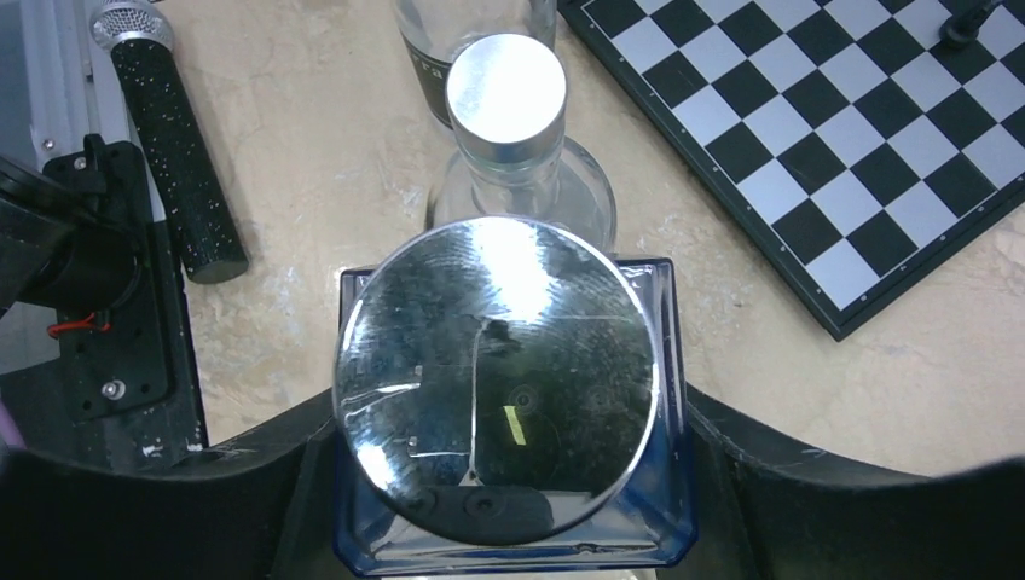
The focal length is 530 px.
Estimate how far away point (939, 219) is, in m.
0.352
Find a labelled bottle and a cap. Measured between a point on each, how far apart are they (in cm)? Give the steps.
Labelled bottle: pixel (521, 172), depth ≈ 15.4 cm
Cap: pixel (507, 75), depth ≈ 14.1 cm
Difference in the image plane ≈ 2.3 cm
Depth difference = 15.4 - 14.1 = 1.3 cm
Total distance = √(difference in the image plane² + depth difference²) = √(2.3² + 1.3²) = 2.6 cm
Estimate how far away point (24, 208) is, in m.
0.260
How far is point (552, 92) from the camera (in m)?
0.140
